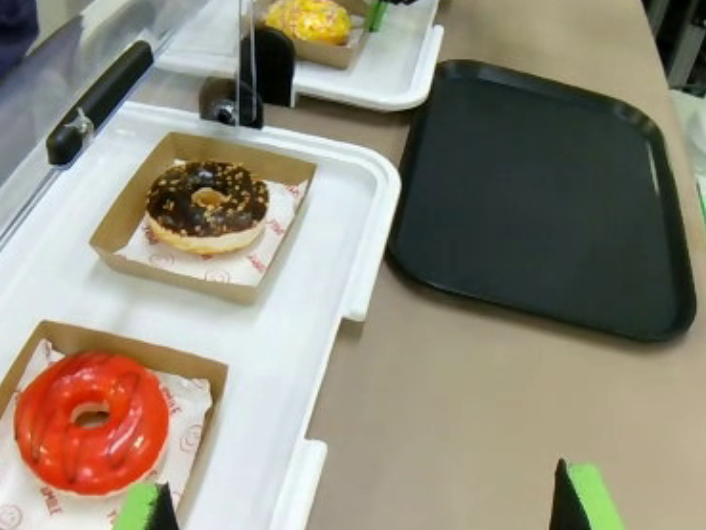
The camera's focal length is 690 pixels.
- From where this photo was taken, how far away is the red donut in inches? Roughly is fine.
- 15 inches.
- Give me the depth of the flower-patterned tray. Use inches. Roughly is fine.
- I don't see any flower-patterned tray in this image.
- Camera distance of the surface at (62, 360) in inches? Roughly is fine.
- 15 inches.
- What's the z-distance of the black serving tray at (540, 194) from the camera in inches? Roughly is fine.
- 24 inches.
